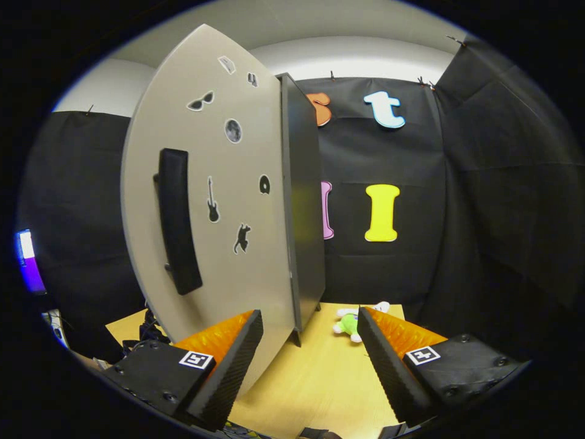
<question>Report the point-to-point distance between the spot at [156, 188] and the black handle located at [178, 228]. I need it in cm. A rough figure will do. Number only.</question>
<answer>5</answer>
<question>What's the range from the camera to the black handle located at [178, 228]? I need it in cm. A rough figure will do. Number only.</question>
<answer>14</answer>
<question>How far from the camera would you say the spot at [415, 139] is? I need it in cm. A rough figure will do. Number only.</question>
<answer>72</answer>
